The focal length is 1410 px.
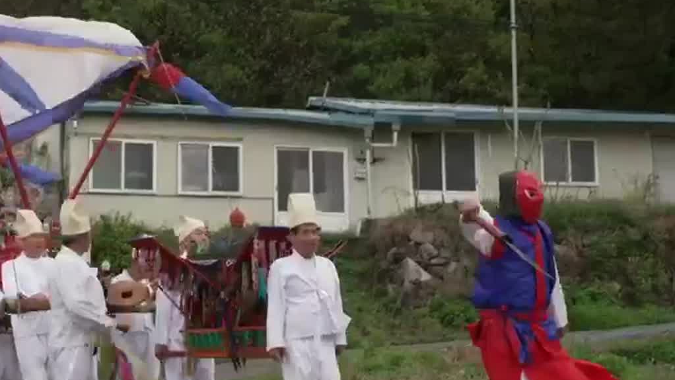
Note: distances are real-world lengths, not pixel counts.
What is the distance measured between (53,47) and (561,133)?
136 inches

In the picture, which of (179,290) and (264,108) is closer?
(264,108)

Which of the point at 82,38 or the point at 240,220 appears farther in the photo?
the point at 240,220

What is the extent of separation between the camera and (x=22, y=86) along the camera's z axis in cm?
668

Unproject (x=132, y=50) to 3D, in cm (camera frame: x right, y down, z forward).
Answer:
(-79, -54, 544)

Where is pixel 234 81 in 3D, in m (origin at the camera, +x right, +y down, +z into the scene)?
(-0.41, -0.43, 5.56)

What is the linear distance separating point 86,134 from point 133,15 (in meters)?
2.17

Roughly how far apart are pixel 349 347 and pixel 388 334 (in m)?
0.68

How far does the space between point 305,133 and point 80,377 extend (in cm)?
173

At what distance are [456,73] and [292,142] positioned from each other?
3.09 ft

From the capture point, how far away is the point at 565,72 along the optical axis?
7.25 metres

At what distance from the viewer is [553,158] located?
8.39 meters

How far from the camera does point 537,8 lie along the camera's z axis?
22.7ft

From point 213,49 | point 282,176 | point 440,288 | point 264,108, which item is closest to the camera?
point 213,49

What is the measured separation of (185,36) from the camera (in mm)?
5071

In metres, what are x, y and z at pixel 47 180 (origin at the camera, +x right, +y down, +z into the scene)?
(-1.61, -0.05, 7.80)

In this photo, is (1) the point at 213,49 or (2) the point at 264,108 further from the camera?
(2) the point at 264,108

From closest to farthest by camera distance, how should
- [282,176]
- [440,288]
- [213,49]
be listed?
[213,49]
[282,176]
[440,288]

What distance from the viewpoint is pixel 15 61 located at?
6.10 meters

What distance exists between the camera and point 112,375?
9.19 m

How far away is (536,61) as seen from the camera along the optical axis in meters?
7.17

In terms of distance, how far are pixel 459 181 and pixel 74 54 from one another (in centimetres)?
332

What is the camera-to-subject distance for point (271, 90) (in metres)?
5.81
